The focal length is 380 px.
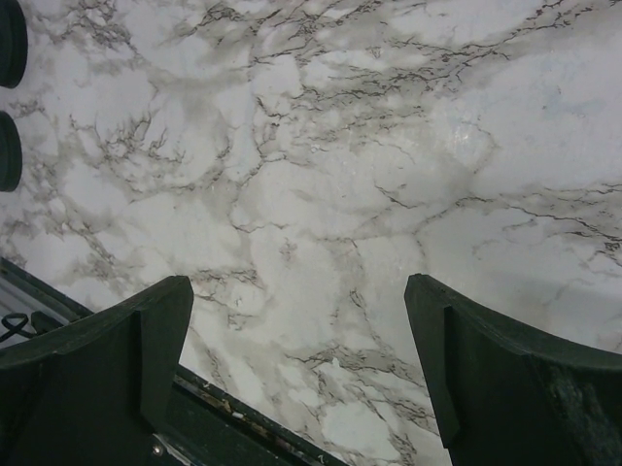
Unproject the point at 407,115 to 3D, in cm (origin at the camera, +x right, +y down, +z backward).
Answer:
(5.4, -6.8, -21.7)

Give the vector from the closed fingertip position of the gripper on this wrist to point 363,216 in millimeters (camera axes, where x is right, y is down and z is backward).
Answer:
(38, -31, -90)

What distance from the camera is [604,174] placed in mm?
171

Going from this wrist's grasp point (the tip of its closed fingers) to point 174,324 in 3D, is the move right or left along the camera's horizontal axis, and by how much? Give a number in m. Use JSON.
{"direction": "left", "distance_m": 0.042}

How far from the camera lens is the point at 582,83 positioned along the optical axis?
172 mm

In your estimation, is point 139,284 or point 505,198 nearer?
point 505,198

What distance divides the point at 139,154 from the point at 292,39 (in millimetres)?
192

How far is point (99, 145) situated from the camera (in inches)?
15.53

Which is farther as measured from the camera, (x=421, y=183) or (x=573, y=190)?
(x=421, y=183)

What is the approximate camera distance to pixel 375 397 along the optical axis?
0.250 metres

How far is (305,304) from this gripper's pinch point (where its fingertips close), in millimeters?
127

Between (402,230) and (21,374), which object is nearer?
(21,374)

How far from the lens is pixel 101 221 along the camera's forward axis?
0.410 m

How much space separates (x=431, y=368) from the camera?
4.74 inches

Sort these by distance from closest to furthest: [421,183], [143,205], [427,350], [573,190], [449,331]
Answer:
[449,331]
[427,350]
[573,190]
[421,183]
[143,205]

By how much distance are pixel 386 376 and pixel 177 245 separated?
213 mm

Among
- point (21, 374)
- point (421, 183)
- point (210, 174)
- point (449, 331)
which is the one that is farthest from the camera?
point (210, 174)

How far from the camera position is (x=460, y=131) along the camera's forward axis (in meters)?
0.203

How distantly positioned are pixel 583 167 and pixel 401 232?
0.310ft

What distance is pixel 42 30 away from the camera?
43.3 cm

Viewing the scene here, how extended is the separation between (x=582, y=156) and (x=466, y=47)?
7.9 centimetres

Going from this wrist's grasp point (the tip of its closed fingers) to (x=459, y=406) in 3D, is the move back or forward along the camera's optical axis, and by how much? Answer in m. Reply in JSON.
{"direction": "back", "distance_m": 0.051}

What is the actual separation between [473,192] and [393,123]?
2.39 inches

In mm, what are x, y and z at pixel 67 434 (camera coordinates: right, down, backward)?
(-49, 39, -74)

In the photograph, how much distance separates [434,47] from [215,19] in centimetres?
17.5

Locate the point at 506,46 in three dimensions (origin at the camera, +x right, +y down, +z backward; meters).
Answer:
(0.095, -0.093, -0.186)

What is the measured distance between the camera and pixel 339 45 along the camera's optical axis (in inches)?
9.24
